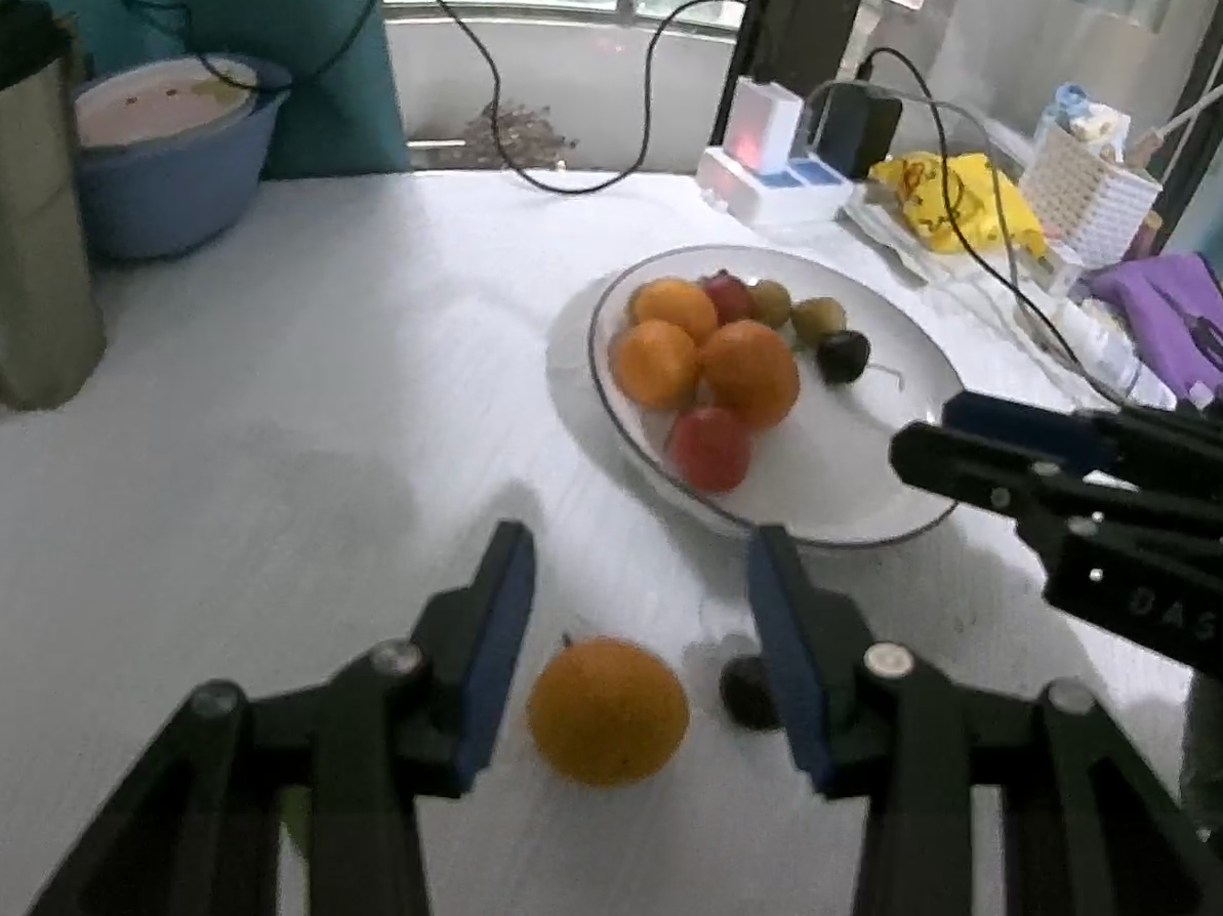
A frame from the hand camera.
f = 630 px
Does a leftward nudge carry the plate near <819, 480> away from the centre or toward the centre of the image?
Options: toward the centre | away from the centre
toward the centre
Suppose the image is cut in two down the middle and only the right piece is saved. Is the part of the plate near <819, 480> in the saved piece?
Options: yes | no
yes
